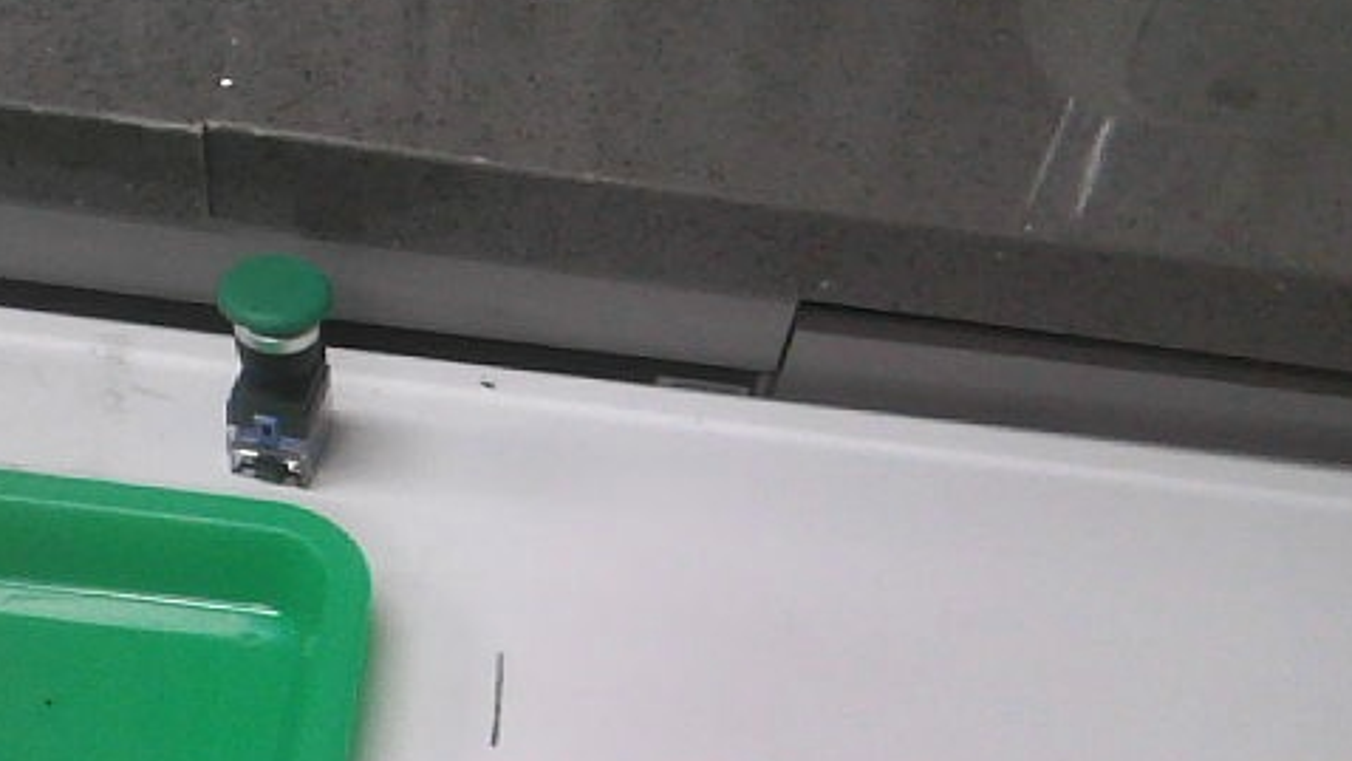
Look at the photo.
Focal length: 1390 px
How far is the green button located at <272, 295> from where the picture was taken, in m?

about 0.467 metres

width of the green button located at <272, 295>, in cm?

about 3.7 centimetres

